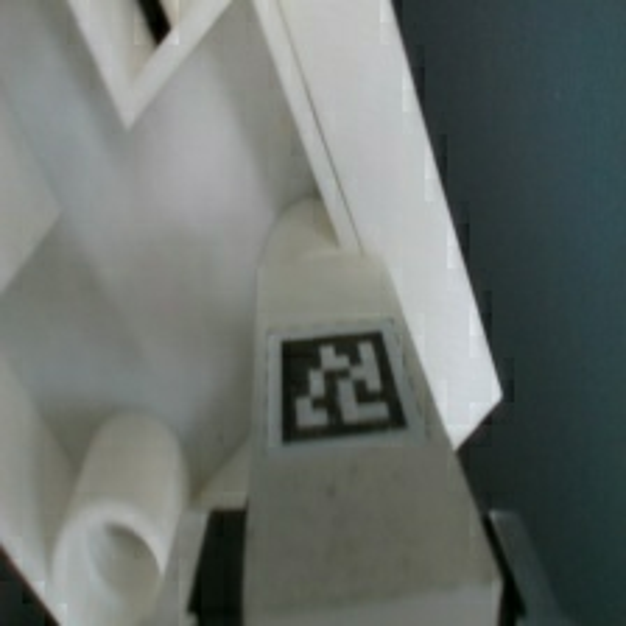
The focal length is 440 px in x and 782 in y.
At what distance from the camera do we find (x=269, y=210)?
13.0 cm

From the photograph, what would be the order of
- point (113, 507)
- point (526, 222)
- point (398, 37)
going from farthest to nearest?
point (526, 222) > point (113, 507) > point (398, 37)

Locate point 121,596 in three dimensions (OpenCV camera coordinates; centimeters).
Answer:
(-5.9, 4.9, 13.3)

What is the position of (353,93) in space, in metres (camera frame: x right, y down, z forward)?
(0.008, -0.027, 0.100)

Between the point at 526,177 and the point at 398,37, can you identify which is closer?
the point at 398,37

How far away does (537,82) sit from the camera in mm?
132

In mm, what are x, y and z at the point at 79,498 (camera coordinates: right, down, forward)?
(-65, 29, 121)

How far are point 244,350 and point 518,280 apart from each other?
0.091 meters

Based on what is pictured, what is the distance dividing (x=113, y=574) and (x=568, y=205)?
0.157m

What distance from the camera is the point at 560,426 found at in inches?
6.43

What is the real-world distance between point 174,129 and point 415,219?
0.067 m

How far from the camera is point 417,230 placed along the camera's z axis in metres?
0.109

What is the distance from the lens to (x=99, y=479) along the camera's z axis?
0.122 metres

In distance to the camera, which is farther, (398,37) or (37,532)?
(37,532)

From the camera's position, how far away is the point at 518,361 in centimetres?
15.4

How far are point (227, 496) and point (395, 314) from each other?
0.073 meters

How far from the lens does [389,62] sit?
0.099 m

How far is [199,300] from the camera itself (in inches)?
5.29

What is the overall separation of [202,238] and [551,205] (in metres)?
0.110

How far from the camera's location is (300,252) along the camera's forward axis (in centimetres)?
11.5

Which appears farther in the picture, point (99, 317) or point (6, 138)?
point (99, 317)

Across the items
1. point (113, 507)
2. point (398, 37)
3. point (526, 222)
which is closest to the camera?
point (398, 37)

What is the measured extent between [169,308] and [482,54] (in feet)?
0.333
